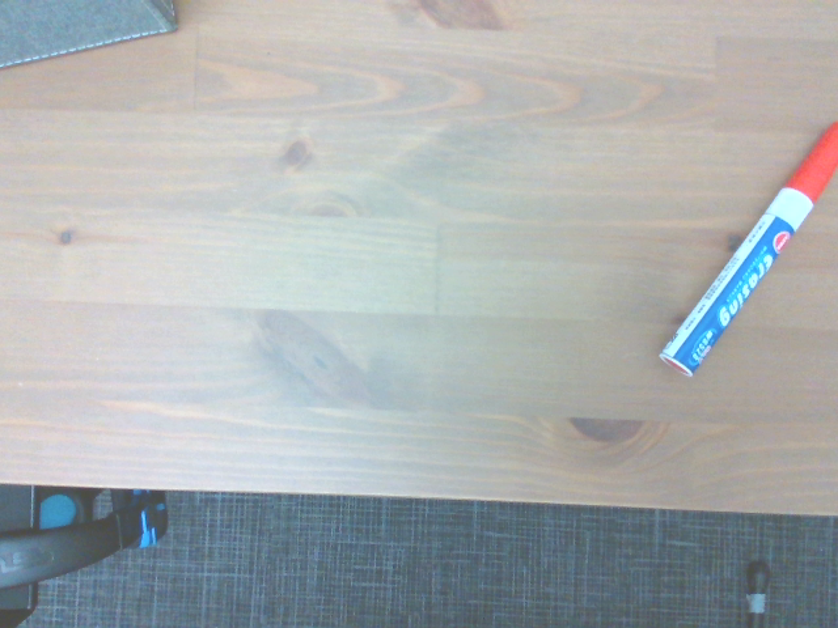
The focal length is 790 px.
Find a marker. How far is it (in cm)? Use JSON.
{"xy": [783, 216], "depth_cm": 35.3}
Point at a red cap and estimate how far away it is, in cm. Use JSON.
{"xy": [813, 175], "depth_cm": 35.5}
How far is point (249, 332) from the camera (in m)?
0.370
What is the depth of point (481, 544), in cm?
102.5
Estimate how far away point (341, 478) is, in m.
0.367
